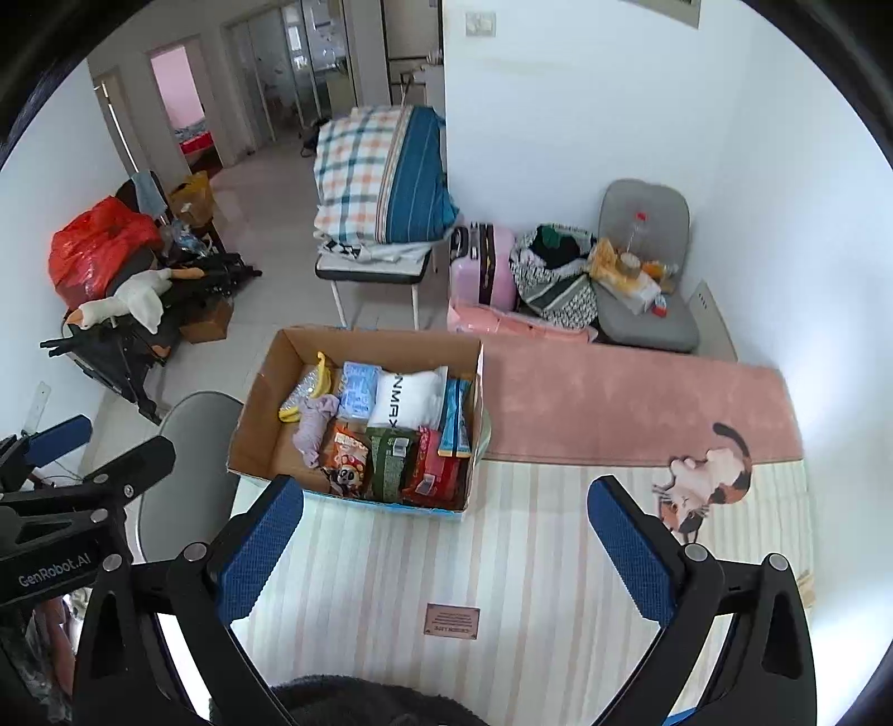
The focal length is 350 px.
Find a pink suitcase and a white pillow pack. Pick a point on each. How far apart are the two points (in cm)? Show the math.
Pink suitcase: at (481, 278), depth ≈ 109.8 cm
White pillow pack: at (407, 399), depth ≈ 49.6 cm
Offset across the image ≈ 40.4 cm
Depth offset = 109.8 - 49.6 = 60.2 cm
Distance = sqrt(offset across the image^2 + depth offset^2) = sqrt(40.4^2 + 60.2^2) = 72.5 cm
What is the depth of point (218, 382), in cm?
144.3
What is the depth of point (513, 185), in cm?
106.9
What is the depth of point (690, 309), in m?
1.047
